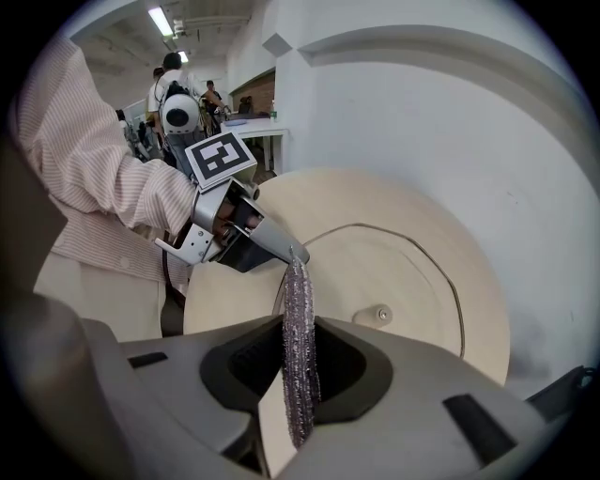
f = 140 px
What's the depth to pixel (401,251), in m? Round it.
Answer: 0.31
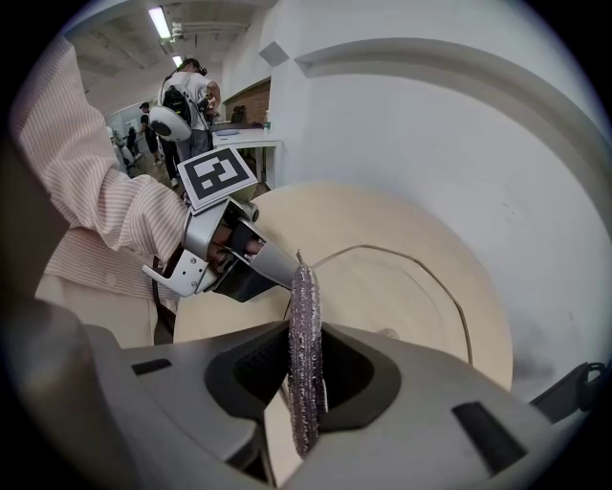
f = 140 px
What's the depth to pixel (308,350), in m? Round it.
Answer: 0.08
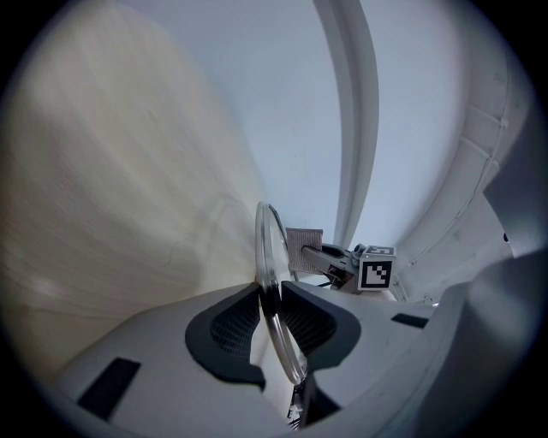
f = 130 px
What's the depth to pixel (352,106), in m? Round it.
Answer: 0.55
